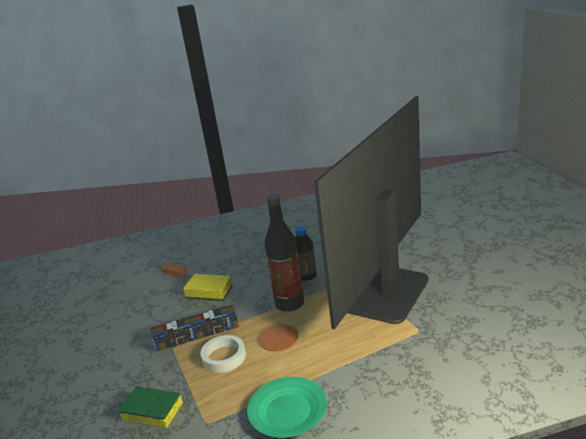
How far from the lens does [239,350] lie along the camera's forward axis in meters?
1.253

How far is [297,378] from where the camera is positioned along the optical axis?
45.67 inches

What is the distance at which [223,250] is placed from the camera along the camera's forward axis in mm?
1727

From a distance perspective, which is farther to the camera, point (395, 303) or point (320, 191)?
point (395, 303)

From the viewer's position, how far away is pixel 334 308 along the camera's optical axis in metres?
1.155

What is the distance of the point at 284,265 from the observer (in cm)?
133.9

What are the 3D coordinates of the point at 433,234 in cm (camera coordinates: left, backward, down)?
(-41.6, -165.1, 4.5)

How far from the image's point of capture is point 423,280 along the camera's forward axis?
143.0cm

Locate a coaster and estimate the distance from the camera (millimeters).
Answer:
(278, 337), 1307 millimeters

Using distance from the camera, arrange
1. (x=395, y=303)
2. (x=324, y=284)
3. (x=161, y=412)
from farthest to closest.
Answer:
1. (x=324, y=284)
2. (x=395, y=303)
3. (x=161, y=412)

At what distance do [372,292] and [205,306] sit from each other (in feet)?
1.431

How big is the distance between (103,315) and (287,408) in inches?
25.14

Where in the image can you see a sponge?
[150, 406]

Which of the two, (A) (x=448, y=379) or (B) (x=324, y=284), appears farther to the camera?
(B) (x=324, y=284)

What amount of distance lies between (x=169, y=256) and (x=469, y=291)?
894 millimetres

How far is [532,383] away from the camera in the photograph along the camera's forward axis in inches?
43.03

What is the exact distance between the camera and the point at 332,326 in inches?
46.05

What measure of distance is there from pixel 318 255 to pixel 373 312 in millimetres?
333

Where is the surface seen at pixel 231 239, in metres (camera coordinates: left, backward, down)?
(0.198, -1.785, 0.063)

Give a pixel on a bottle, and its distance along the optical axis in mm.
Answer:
(283,260), 1332 mm
